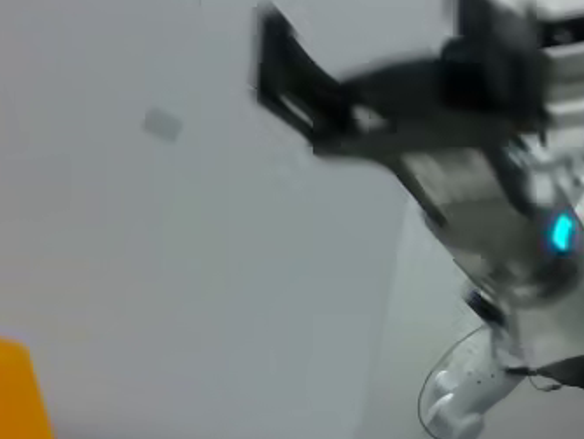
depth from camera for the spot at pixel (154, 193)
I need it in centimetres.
83.6 cm.
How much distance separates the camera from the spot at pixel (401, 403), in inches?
98.9 in.
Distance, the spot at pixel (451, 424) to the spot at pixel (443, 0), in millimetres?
1211 mm.
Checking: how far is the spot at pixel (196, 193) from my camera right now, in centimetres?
83.5 cm.
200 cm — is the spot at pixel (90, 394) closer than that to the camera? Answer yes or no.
Yes.
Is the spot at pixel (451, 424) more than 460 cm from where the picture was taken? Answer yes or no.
No.
